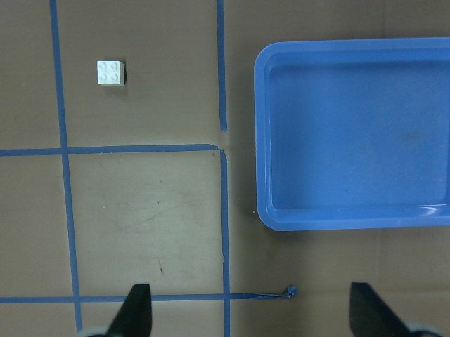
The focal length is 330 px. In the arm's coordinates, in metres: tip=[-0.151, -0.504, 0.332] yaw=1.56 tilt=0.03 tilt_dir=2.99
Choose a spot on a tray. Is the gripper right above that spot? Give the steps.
Tray: at (355, 134)
Spot straight below the gripper: (235, 189)
Offset right in the image ≈ 0.181 m
Offset up in the image ≈ 0.080 m
Image right, in the arm's axes = (cos(yaw), sin(yaw)) = (cos(1.56), sin(1.56)) = (0.011, 1.000)
Image up, in the arm's axes = (-sin(yaw), cos(yaw)) = (-1.000, 0.011)
Move = offset right × image right + offset up × image up = 0.181 × (0.011, 1.000) + 0.080 × (-1.000, 0.011) = (-0.078, 0.182) m
Target = tip + move = (-0.151, -0.504) + (-0.078, 0.182) = (-0.229, -0.322) m
Distance to move = √((-0.078)² + 0.182²) = 0.198 m
Lined up (within 0.02 m)? 0.198 ≥ 0.02, so no
